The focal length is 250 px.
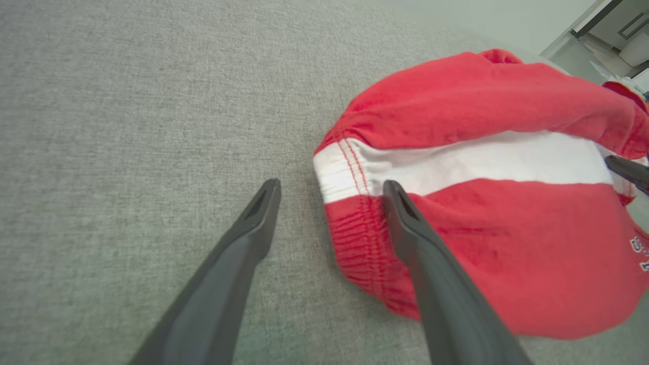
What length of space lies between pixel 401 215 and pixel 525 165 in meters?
0.106

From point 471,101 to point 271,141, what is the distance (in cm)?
10.2

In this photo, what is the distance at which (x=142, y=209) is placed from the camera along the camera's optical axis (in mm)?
94

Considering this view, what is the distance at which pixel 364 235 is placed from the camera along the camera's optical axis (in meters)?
0.097

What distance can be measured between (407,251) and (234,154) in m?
0.086

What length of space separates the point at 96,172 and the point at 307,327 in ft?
0.337

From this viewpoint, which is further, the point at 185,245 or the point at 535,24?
the point at 535,24

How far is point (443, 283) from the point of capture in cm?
6.5

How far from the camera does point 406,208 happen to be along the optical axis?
0.293 ft

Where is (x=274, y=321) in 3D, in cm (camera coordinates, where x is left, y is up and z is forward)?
(1.9, -5.5, 9.1)

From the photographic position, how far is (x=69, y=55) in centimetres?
11.6

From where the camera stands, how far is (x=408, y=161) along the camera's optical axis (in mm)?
118

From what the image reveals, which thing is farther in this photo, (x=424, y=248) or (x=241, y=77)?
(x=241, y=77)

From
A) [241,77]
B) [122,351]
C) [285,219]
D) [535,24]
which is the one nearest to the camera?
[122,351]

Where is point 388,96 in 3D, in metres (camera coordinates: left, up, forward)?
(-0.030, 0.038, 0.120)

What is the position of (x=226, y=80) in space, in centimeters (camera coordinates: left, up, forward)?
(5.6, 5.3, 13.8)

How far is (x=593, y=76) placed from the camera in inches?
91.54

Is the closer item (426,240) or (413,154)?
(426,240)

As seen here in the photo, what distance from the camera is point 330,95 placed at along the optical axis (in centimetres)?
15.9

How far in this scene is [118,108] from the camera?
110 mm

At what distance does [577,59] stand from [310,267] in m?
3.795

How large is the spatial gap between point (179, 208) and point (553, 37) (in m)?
1.263

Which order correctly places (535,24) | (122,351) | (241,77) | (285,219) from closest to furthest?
(122,351)
(285,219)
(241,77)
(535,24)
